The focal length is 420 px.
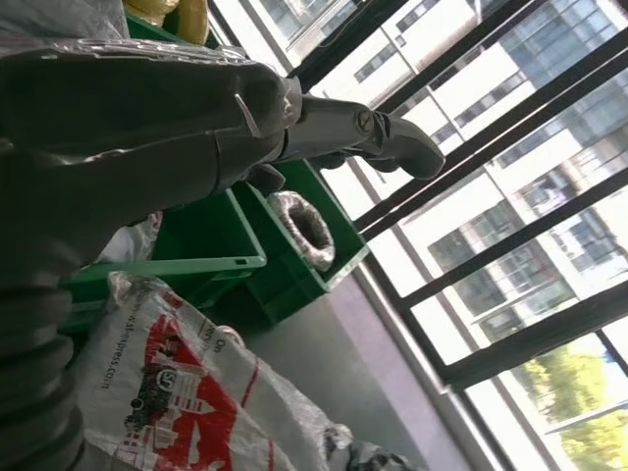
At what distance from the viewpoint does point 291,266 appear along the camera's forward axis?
2.149 ft

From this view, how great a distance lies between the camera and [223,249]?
1.894 ft

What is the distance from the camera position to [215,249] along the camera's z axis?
58.1 cm

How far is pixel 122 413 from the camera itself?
0.828 ft
